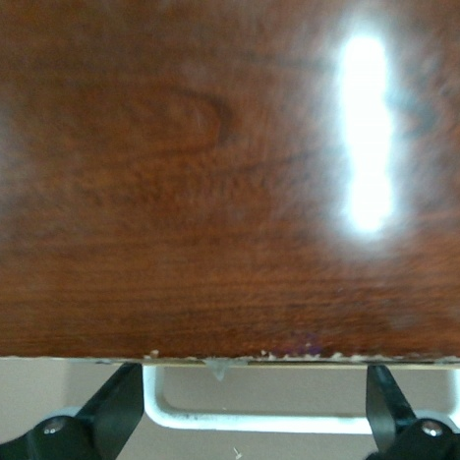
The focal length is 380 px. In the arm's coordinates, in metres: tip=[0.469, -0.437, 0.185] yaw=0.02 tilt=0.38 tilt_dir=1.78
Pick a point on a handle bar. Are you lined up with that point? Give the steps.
Handle bar: pixel (305, 421)
Spot straight below the gripper: (284, 367)
Error right in the image ≈ 0.021 m
Error up in the image ≈ -0.022 m
Image right, in the arm's axes = (cos(yaw), sin(yaw)) = (cos(0.02), sin(0.02)) = (1.000, 0.020)
Image up, in the arm's axes = (-sin(yaw), cos(yaw)) = (-0.020, 1.000)
Move = error right × image right + error up × image up = 0.021 × (1.000, 0.020) + (-0.022) × (-0.020, 1.000) = (0.021, -0.022) m
New position = tip + move = (0.469, -0.437) + (0.021, -0.022) = (0.490, -0.459) m
Distance to move = √(0.021² + (-0.022)²) = 0.030 m
Lined up (within 0.02 m)? 0.030 ≥ 0.02, so no
